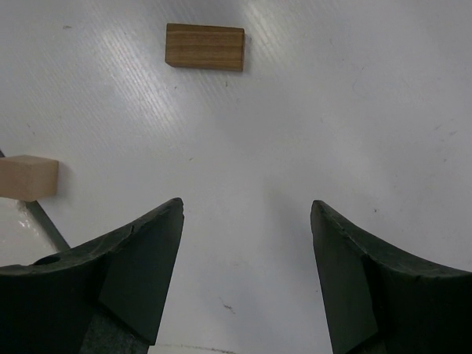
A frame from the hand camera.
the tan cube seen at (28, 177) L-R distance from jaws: Left 173 mm.
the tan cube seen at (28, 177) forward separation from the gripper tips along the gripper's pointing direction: 63 mm.
